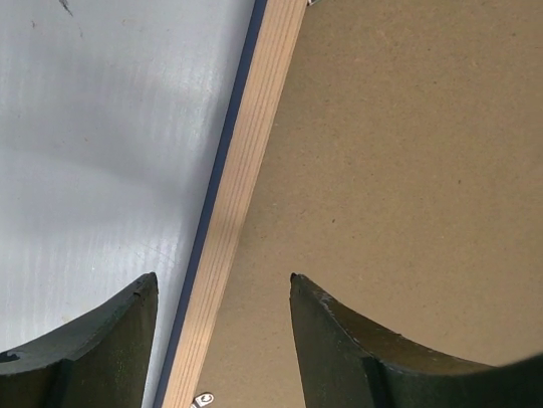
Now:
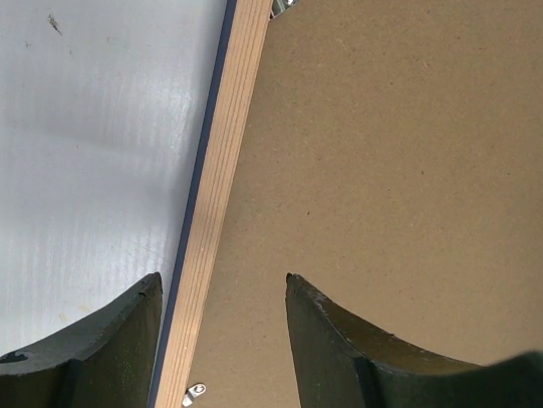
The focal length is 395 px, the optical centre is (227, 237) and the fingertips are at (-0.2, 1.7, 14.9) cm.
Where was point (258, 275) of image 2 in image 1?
[275, 284]
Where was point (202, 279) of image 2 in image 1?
[216, 287]
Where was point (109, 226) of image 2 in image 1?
[118, 226]
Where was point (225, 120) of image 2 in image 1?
[251, 116]
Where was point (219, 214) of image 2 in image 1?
[238, 218]
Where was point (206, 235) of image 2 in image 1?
[223, 240]
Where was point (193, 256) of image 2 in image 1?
[208, 262]
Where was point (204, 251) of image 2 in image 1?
[220, 257]
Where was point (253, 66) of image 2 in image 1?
[285, 58]
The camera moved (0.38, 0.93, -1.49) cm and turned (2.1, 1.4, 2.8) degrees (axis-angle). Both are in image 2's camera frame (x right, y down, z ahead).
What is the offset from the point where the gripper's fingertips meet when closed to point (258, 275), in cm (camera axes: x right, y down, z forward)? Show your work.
In image 1: (275, 284)
Lens distortion: small
Without the rotation = (275, 284) rotated by (-2.1, -1.4, -2.8) degrees = (268, 296)
Disparity in y = 296 − 275 = 21 px
Pixels from centre = 296 − 237 = 59 px
Depth = (focal length × move down − pixels from centre × move ahead) ÷ disparity = (395 × 0.93 − 59 × (-1.49)) ÷ 21 = (367.35 − (-87.91)) ÷ 21 = 455.26 ÷ 21 = 21.7 cm
Right of the camera = (x − centre x) × depth ÷ focal length = (258 − 227) × 21.7 ÷ 395 = 1.7 cm
Down from the camera = (y − centre y) × depth ÷ focal length = (275 − 237) × 21.7 ÷ 395 = 2.1 cm
From the fingertips = (right, down, depth) − fingertips = (1.7, 2.1, 21.7) − (-0.2, 1.7, 14.9) = (1.9, 0.4, 6.8) cm
Is that point where the fingertips would close? no
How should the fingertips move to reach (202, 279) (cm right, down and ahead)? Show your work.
In image 1: (216, 287)
Lens distortion: small
Without the rotation = (216, 287) rotated by (-2.1, -1.4, -2.8) degrees = (209, 303)
Disparity in y = 303 − 279 = 24 px
Pixels from centre = 303 − 237 = 66 px
Depth = (focal length × move down − pixels from centre × move ahead) ÷ disparity = (395 × 0.93 − 66 × (-1.49)) ÷ 24 = (367.35 − (-98.34)) ÷ 24 = 465.69 ÷ 24 = 19.4 cm
Right of the camera = (x − centre x) × depth ÷ focal length = (202 − 227) × 19.4 ÷ 395 = -1.2 cm
Down from the camera = (y − centre y) × depth ÷ focal length = (279 − 237) × 19.4 ÷ 395 = 2.1 cm
From the fingertips = (right, down, depth) − fingertips = (-1.2, 2.1, 19.4) − (-0.2, 1.7, 14.9) = (-1.0, 0.4, 4.5) cm
Is that point where the fingertips would close? no
